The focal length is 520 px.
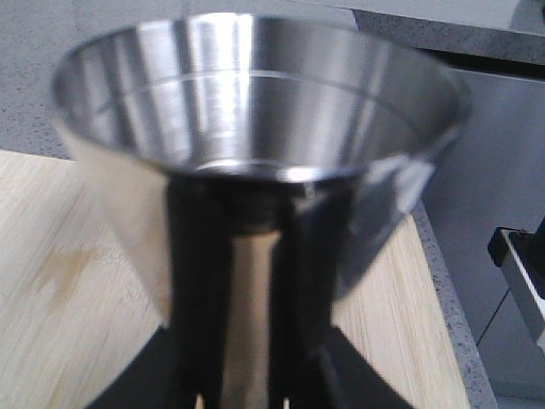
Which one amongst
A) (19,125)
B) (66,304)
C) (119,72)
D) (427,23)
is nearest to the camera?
(119,72)

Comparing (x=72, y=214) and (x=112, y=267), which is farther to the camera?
(x=72, y=214)

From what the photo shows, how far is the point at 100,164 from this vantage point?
0.066m

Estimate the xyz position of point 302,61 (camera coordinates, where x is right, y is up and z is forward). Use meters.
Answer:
(0.007, 0.033, 0.120)

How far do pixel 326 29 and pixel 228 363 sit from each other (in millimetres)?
79

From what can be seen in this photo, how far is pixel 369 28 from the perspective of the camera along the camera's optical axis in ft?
2.318

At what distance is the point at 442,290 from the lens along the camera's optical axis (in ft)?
0.895

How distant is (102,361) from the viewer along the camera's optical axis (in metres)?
0.197

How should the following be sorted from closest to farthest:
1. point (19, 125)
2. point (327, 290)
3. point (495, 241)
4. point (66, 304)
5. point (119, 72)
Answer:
1. point (327, 290)
2. point (119, 72)
3. point (66, 304)
4. point (19, 125)
5. point (495, 241)

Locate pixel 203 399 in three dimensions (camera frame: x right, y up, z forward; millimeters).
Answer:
(-10, -28, 76)

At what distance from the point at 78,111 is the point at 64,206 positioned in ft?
0.618

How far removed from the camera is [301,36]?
0.119 meters

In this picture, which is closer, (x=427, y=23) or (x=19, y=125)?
(x=19, y=125)

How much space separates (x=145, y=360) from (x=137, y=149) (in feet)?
0.168

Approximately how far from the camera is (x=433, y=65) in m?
0.106

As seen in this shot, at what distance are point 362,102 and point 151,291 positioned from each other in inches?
2.59

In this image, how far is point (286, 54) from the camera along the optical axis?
120 millimetres

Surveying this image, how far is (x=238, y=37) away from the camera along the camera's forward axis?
119mm

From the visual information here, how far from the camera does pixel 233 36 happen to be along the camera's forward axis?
0.119 m

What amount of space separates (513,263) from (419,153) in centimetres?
44.2

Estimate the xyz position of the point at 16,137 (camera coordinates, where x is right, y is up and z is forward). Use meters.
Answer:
(-0.168, 0.044, 0.338)

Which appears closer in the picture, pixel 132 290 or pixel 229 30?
pixel 229 30

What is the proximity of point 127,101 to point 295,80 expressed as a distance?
0.128 feet
